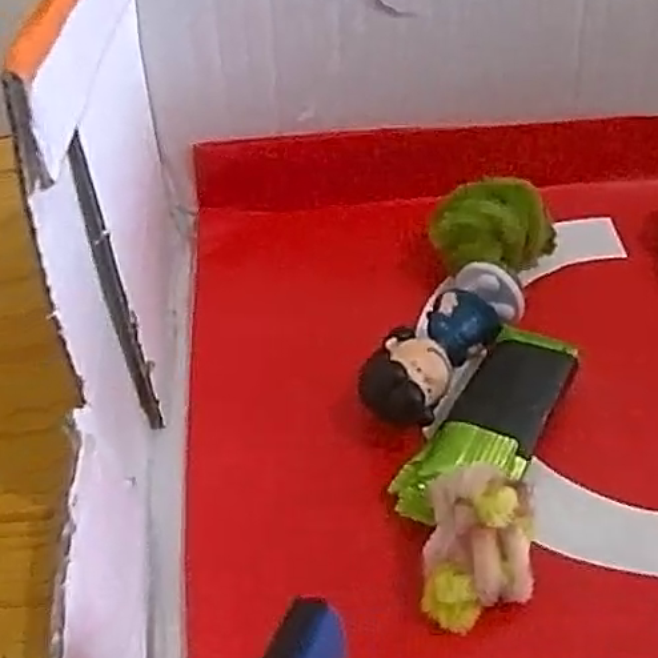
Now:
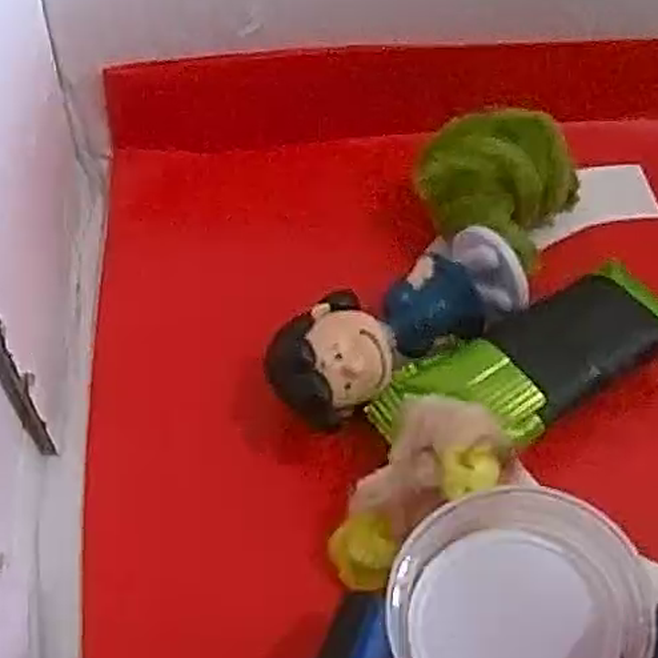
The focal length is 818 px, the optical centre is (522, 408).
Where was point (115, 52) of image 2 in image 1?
[202, 133]
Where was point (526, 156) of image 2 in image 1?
[512, 214]
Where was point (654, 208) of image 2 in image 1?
[620, 250]
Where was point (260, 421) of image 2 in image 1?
[321, 407]
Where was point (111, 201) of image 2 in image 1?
[197, 247]
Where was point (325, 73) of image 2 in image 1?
[363, 151]
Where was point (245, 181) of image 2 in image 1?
[302, 235]
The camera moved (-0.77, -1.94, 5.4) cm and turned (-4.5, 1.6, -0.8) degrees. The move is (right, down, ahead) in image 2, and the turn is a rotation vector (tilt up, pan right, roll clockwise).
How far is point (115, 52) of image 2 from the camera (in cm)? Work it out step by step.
Match in image 1: (202, 133)
Lens distortion: too large to triangulate
Estimated depth ≈ 15.8 cm
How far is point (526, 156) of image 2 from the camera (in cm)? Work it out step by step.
Match in image 1: (512, 214)
Lens distortion: too large to triangulate
Estimated depth ≈ 16.4 cm
